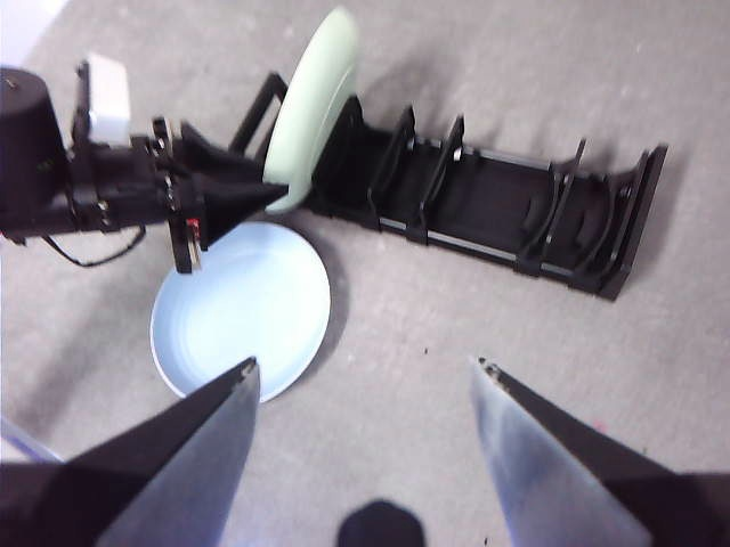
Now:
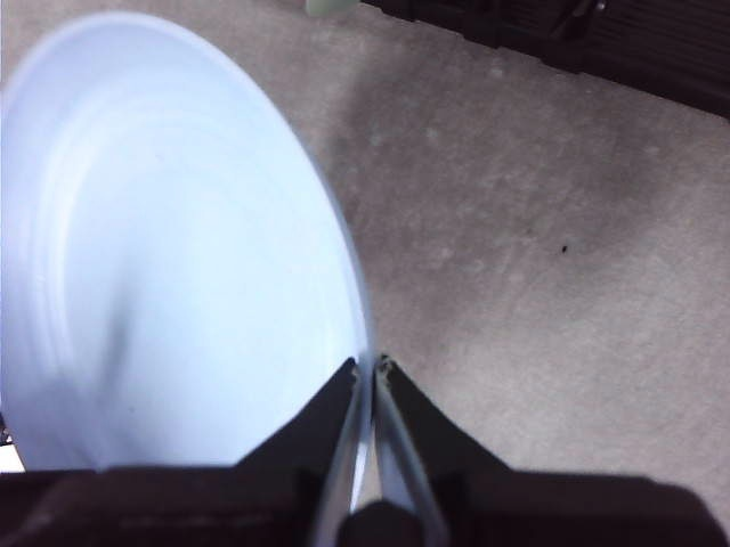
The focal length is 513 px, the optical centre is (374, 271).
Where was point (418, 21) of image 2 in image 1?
[334, 217]
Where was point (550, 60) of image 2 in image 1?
[411, 239]
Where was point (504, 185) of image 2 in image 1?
[387, 312]
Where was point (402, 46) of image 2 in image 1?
[324, 231]
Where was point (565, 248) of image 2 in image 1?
[426, 351]
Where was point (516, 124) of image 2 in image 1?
[393, 275]
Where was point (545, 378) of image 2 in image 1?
[419, 445]
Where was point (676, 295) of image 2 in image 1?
hidden
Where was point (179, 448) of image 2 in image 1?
hidden
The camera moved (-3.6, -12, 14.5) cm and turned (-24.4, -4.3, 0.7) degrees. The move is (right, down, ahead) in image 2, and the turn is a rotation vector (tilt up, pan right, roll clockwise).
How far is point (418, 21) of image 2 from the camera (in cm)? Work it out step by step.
In image 1: (334, 217)
Lens distortion: small
Corrected for the turn = (334, 217) rotated by (24.4, 4.3, -0.7) degrees = (368, -29)
Disparity in x = 368 − 418 = -50 px
Pixels from centre = 368 − 374 = -6 px
Depth = (focal length × move right − pixels from centre × move ahead) / disparity = (513 × (-3.6) − (-6) × 14.5) / (-50) = (-1846.8 − (-87)) / (-50) = -1759.8 / (-50) = 35.2 cm
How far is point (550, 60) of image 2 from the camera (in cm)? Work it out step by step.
In image 1: (411, 239)
Lens distortion: small
Corrected for the turn = (411, 239) rotated by (24.4, 4.3, -0.7) degrees = (456, -4)
Disparity in x = 456 − 550 = -94 px
Pixels from centre = 456 − 374 = 82 px
Depth = (focal length × move right − pixels from centre × move ahead) / disparity = (513 × (-3.6) − 82 × 14.5) / (-94) = (-1846.8 − 1189) / (-94) = -3035.8 / (-94) = 32.3 cm
